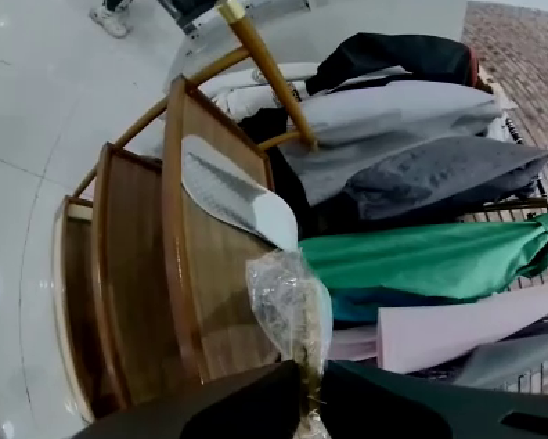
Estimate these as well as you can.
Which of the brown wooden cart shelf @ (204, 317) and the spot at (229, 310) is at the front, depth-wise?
the brown wooden cart shelf @ (204, 317)

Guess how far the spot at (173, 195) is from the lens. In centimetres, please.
about 21.8 cm

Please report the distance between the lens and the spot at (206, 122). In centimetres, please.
about 33.7 cm

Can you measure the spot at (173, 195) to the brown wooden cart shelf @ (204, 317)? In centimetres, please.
about 13.5 cm

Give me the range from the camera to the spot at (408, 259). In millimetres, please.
about 323 mm

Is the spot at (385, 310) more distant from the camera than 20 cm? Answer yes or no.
yes

